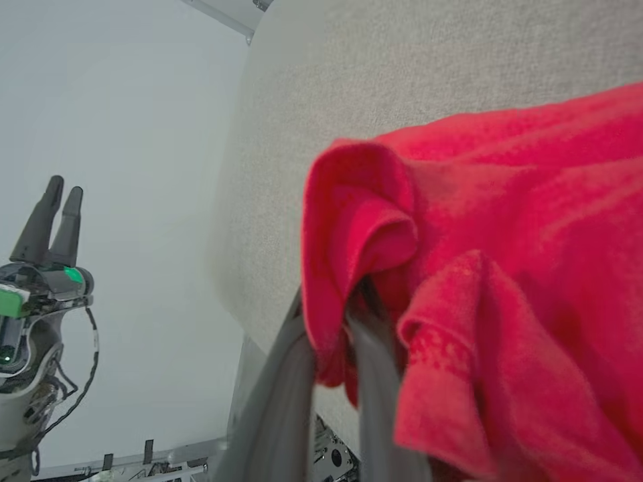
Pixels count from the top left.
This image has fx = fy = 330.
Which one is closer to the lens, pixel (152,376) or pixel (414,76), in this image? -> pixel (414,76)
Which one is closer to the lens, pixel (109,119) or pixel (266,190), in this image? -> pixel (266,190)
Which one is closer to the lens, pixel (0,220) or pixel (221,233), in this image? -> pixel (221,233)
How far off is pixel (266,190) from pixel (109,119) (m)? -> 0.625 meters
